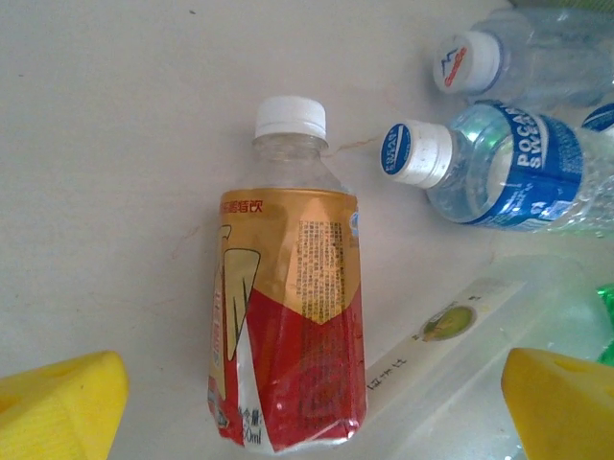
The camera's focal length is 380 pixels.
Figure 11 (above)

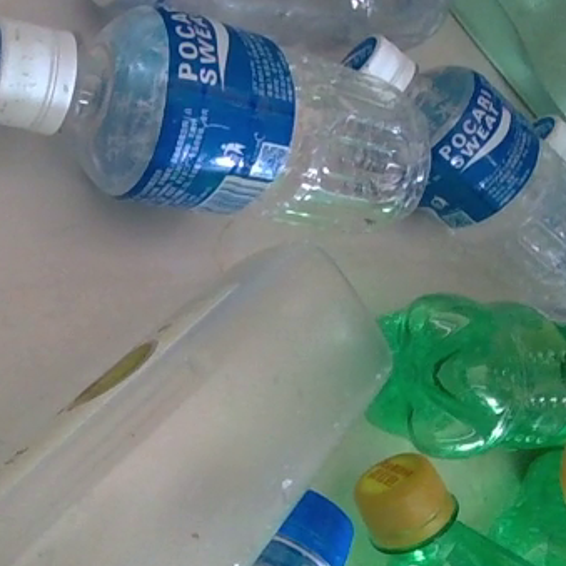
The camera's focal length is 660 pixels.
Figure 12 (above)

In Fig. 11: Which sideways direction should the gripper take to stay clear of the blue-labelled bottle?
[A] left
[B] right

[A] left

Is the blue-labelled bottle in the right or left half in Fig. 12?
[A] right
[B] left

[B] left

